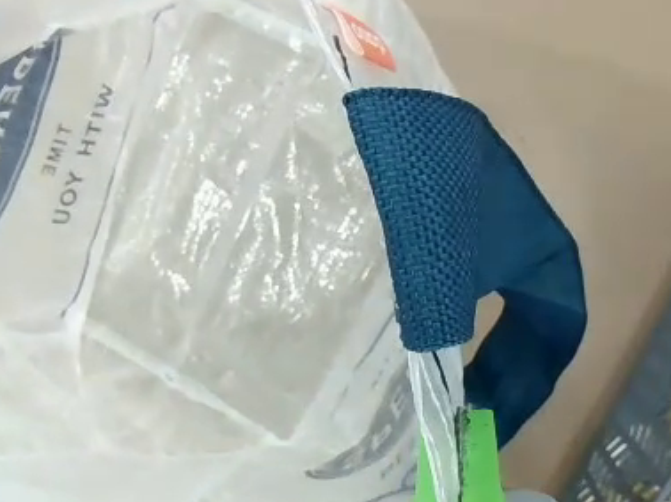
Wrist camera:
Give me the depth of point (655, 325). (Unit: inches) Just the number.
14.4
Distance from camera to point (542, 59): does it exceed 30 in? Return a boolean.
False
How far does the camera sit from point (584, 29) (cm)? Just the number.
36.9
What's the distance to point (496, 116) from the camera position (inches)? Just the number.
14.8
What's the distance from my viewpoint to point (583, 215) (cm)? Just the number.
37.0
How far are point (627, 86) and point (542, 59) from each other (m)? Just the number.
0.057
